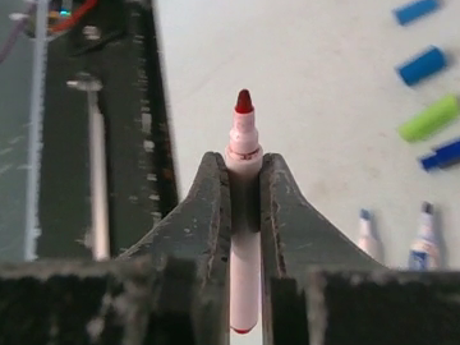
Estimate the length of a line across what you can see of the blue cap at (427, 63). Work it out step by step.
True size ≈ 3.1 cm
Edge pixels: (403, 78), (443, 54)
Size in pixels = √((443 − 403)² + (78 − 54)²) = 47 px
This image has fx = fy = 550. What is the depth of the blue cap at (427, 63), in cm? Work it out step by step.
Distance = focal length × true size / size in pixels = 550 × 3.1 / 47 = 36.3 cm
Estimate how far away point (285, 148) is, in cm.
39.9
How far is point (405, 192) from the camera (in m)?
0.345
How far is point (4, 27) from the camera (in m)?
0.646
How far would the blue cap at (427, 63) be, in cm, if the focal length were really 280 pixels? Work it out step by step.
Distance = focal length × true size / size in pixels = 280 × 3.1 / 47 = 18.5 cm
